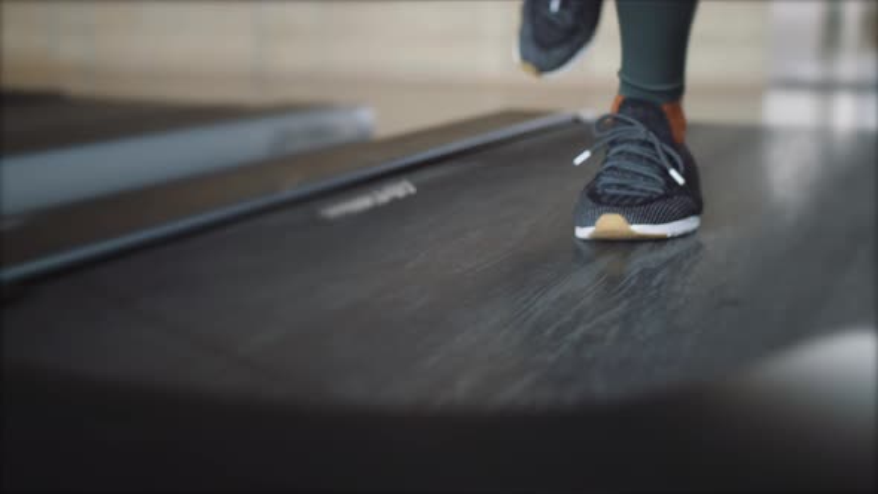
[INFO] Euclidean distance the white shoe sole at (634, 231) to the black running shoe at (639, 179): 4.9 cm
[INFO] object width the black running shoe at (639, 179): 10.4 cm
